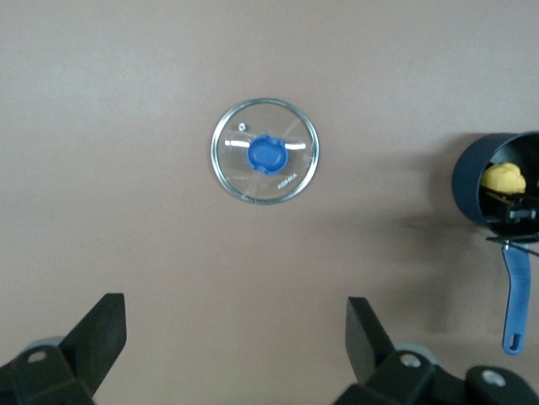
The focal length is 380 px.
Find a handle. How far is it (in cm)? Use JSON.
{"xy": [519, 298], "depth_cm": 55.2}
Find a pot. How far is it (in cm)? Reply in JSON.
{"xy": [476, 186], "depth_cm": 55.3}
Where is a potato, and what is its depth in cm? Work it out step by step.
Position in the image: (505, 177)
Opposite edges: (503, 162), (503, 193)
Size in pixels = 193 - 162 = 31 px
Actual size ~ 5.0 cm
Depth = focal length * actual size / size in pixels = 380 * 5.0 / 31 = 61.3 cm
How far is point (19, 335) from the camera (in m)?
0.647
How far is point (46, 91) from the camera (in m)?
0.586
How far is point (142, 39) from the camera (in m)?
0.580
